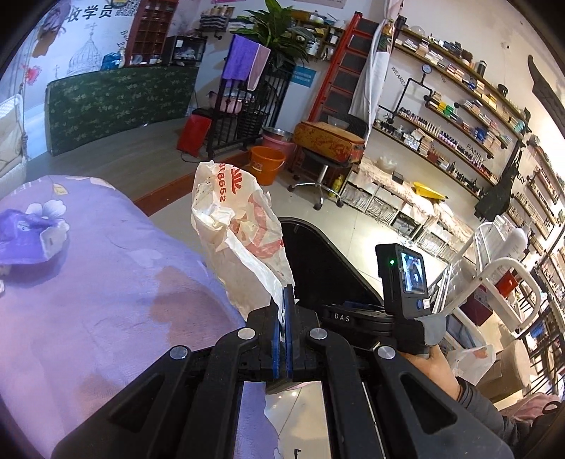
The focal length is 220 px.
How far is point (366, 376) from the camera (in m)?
0.064
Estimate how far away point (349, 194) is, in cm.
187.7
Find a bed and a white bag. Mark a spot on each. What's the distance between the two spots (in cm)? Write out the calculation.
Bed: pixel (106, 282), depth ~ 16.8 cm
White bag: pixel (240, 233), depth ~ 12.9 cm
Difference across the image ~ 16.9 cm
Depth difference = 16.8 - 12.9 = 3.9 cm
Total distance = sqrt(difference across the image**2 + depth difference**2) = sqrt(16.9**2 + 3.9**2) = 17.3 cm
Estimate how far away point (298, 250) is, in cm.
46.1
